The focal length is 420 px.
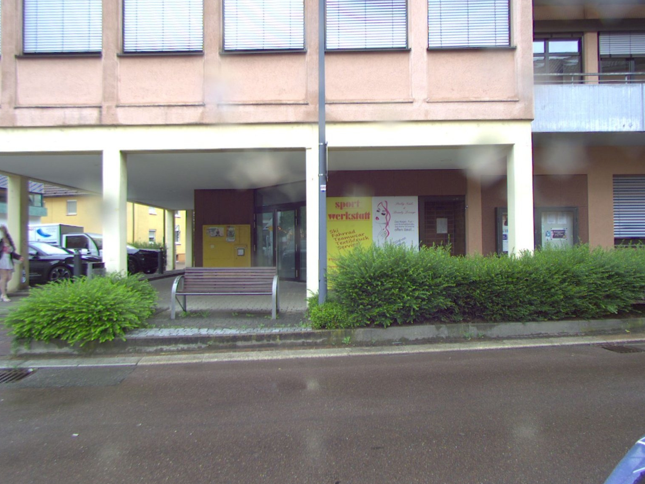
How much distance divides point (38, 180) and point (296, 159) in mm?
7629

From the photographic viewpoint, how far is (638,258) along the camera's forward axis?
7.23 m

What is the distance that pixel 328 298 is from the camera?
7.30 meters

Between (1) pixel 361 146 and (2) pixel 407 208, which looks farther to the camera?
(2) pixel 407 208

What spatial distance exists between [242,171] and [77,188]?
20.3 feet

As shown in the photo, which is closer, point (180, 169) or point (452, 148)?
point (452, 148)

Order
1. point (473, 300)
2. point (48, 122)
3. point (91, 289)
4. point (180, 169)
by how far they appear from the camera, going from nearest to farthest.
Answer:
point (91, 289), point (473, 300), point (48, 122), point (180, 169)

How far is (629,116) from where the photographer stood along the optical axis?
30.2 feet

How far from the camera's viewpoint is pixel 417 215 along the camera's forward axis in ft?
35.5

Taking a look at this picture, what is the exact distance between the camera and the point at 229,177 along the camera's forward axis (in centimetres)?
1188

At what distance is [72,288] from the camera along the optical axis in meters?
5.94

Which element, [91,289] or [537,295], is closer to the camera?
[91,289]

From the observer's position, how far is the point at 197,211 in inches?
551

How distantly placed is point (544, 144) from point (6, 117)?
1209 centimetres

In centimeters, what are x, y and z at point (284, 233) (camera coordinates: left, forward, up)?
(120, 1300, 26)

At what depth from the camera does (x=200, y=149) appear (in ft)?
26.8

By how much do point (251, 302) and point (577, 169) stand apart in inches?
341

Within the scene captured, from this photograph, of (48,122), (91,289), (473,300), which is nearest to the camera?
(91,289)

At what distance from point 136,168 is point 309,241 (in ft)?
16.9

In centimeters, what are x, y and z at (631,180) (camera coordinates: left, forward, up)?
(-788, 1084, 150)

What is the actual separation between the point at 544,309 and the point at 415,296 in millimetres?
2401

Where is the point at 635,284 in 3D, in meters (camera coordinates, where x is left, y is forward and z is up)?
(-5.28, 7.20, -0.69)

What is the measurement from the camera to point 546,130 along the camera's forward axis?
927cm
